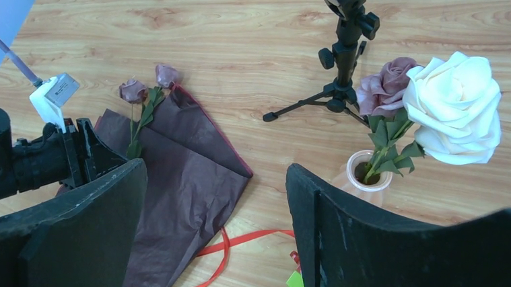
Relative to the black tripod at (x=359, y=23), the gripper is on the left.
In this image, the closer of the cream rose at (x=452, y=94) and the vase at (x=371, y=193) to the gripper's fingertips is the cream rose.
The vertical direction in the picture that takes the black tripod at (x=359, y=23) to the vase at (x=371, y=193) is down.
